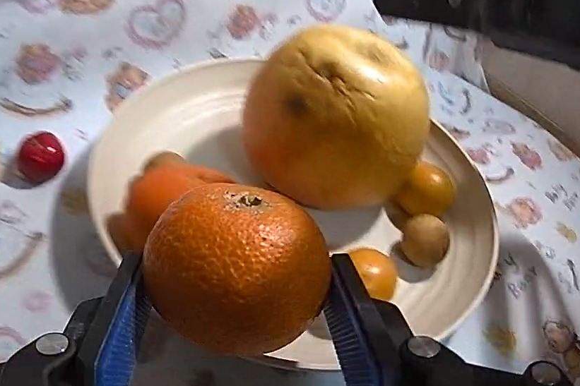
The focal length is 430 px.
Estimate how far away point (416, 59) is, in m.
0.338
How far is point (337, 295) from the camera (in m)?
0.099
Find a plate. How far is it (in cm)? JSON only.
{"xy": [190, 113], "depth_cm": 23.9}
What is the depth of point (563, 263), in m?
0.201
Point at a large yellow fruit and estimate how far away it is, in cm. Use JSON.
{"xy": [335, 110], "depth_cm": 16.3}
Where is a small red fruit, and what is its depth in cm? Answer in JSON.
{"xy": [41, 158], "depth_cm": 19.9}
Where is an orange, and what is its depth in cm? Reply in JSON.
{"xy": [237, 263], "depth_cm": 9.3}
